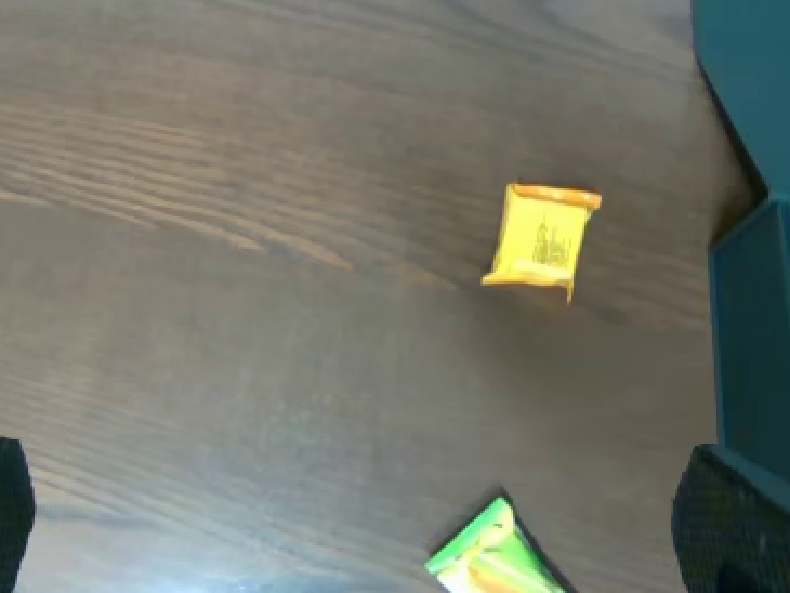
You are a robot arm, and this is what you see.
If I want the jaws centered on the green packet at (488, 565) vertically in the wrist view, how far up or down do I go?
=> down 26.1 centimetres
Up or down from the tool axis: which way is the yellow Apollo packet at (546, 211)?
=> down
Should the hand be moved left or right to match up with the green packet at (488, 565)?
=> right
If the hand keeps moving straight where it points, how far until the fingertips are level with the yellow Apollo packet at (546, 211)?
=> ~34.6 centimetres
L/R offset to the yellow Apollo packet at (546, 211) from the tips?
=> right 12.9 centimetres
